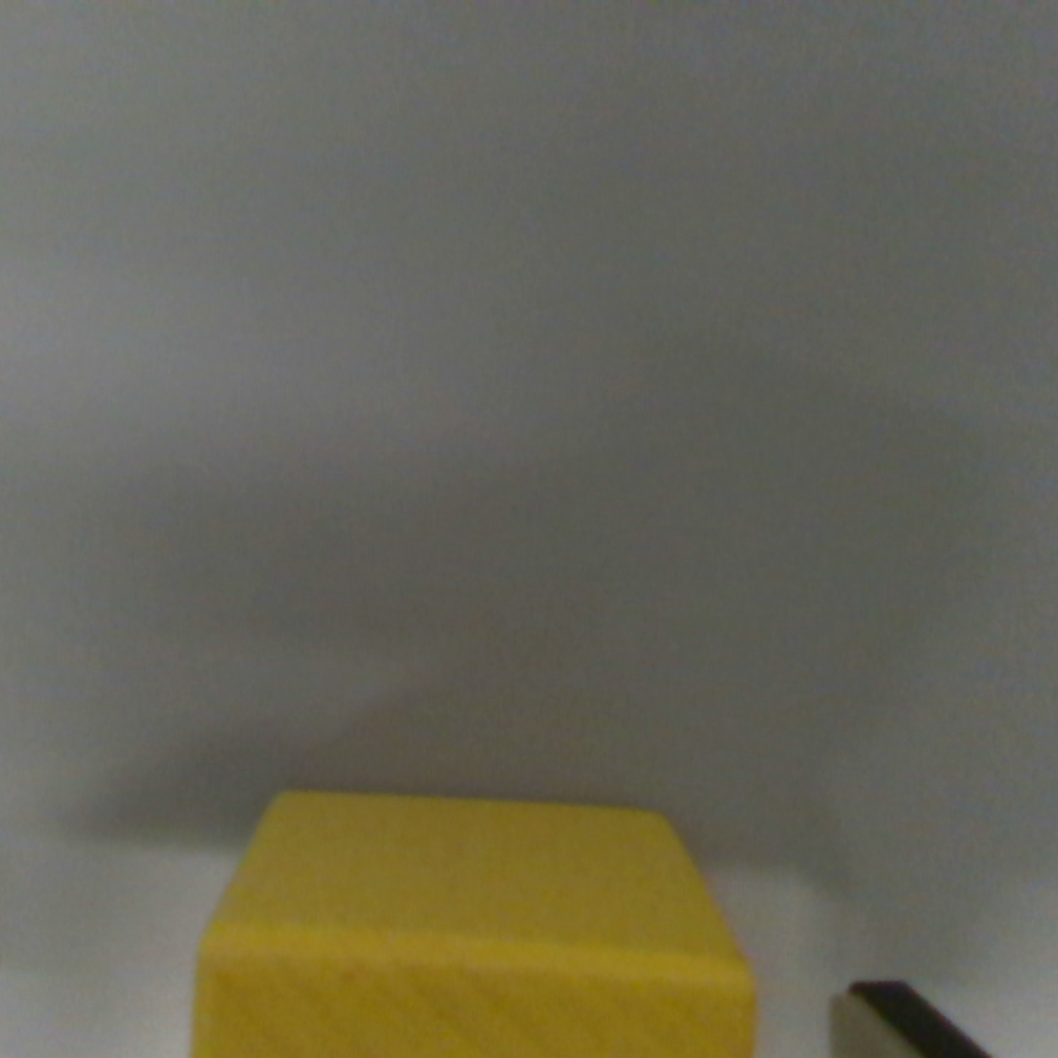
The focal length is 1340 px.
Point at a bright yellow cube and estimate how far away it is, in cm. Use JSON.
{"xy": [384, 926], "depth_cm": 10.7}
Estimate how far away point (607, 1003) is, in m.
0.103
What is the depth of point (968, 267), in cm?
13.7
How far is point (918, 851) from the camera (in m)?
0.143
